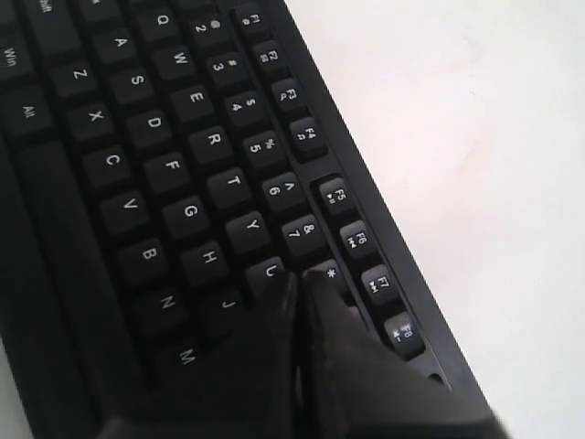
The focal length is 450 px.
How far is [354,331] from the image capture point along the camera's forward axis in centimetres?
8.4

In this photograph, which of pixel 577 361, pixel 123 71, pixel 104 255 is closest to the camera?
pixel 104 255

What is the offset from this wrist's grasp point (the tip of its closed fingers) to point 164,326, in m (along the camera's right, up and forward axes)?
(-0.045, -0.009, 0.033)

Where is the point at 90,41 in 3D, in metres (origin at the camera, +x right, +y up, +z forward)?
(-0.079, 0.063, 0.180)

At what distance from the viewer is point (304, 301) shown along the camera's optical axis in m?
0.097

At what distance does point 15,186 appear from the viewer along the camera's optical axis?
0.529ft

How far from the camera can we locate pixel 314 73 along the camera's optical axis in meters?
0.195

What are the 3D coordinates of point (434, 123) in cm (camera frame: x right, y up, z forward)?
(7.2, 3.9, 22.7)

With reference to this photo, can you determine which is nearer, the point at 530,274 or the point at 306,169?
the point at 306,169

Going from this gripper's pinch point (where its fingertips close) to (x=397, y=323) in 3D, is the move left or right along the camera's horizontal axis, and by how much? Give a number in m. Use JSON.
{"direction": "right", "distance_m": 0.037}

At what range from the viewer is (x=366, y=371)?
6.8 centimetres

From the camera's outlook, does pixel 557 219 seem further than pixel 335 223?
Yes

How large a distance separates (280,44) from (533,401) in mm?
189

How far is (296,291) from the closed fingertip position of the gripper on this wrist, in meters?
0.023

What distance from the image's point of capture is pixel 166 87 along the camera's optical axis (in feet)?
0.590

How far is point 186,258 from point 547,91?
0.212 meters

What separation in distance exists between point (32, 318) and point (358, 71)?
0.576ft

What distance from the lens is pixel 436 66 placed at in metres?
0.237

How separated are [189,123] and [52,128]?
1.93 inches

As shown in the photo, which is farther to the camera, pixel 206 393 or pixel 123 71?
pixel 123 71

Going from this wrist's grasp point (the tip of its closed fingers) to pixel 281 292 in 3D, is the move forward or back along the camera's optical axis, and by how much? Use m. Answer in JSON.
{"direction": "back", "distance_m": 0.020}

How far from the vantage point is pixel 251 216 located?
0.556 feet

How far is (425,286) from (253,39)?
0.123m

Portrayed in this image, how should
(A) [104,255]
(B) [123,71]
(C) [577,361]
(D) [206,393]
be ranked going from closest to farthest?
1. (D) [206,393]
2. (A) [104,255]
3. (B) [123,71]
4. (C) [577,361]

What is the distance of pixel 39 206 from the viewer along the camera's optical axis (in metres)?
0.159

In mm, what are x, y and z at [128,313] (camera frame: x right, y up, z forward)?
(-55, -38, 153)

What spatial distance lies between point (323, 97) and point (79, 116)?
0.316 ft
